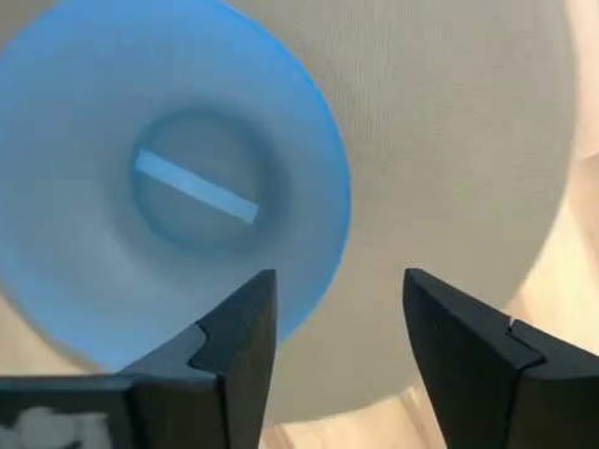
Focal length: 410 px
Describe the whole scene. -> A translucent blue bowl-like object sits on a large, round, grey-beige surface, with a short pale-blue strip at its centre. Two dark gripper fingers reach in from the bottom edge. Light wood shows around the round surface at the lower right.
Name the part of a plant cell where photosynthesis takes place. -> The chloroplast
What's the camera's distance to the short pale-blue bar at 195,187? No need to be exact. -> Approximately 245 millimeters.
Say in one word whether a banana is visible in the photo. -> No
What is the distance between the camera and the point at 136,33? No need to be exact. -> Approximately 176 millimeters.
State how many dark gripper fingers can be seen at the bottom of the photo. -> Two fingers
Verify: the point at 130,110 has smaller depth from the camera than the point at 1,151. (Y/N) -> N.
